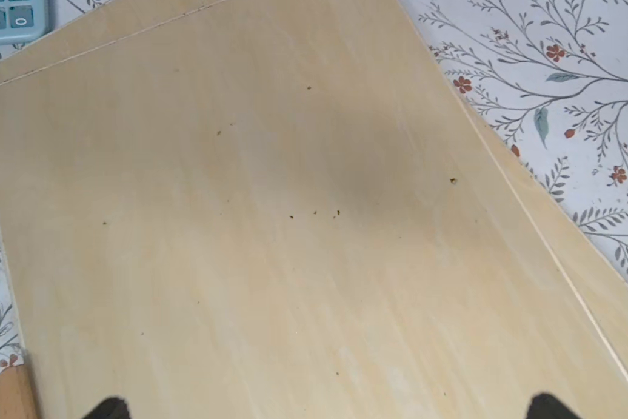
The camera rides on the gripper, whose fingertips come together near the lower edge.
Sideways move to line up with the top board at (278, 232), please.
2.8 cm left.
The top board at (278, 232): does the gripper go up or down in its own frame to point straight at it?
Down.
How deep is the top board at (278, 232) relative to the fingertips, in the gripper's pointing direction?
14.4 cm.
